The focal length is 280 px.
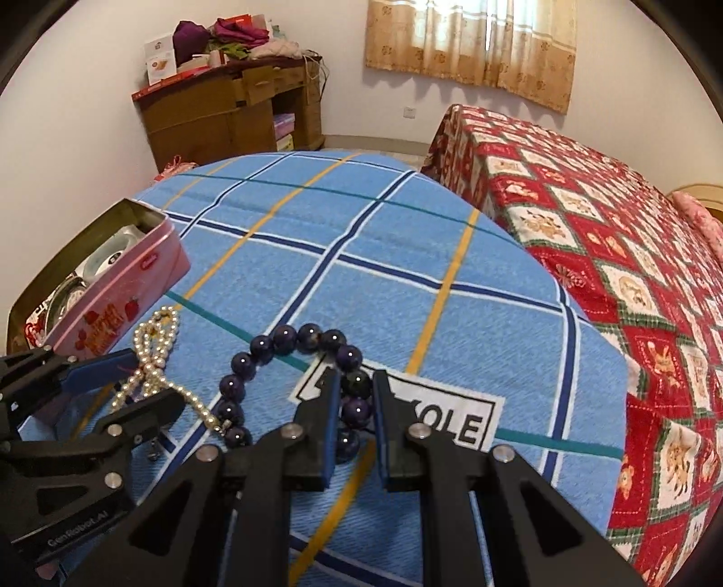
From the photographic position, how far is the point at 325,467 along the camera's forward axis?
6.7cm

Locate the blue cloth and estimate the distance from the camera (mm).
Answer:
[407, 253], 183 mm

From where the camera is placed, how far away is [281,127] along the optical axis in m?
1.277

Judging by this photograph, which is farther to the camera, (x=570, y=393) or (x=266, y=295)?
(x=266, y=295)

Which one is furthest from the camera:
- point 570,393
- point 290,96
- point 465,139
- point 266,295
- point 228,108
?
point 290,96

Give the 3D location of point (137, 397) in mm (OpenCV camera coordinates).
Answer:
(-128, 53, 122)

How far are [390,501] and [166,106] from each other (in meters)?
1.481

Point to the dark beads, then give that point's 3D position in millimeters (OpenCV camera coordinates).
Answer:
(289,339), at (-33, 16, 143)

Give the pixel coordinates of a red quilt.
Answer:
[588,217]

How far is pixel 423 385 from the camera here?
126 mm

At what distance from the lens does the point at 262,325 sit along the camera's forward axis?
158mm

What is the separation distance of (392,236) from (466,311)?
8.1 cm

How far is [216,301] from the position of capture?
17.1 cm

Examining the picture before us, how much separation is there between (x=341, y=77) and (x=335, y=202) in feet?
6.692

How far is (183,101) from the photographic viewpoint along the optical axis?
768mm

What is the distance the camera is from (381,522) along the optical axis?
0.088 metres

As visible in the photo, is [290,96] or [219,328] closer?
[219,328]

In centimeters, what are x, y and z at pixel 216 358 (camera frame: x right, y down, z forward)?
(-7.9, 2.9, 14.4)

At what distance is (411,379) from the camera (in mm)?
129

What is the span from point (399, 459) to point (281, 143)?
1736 mm
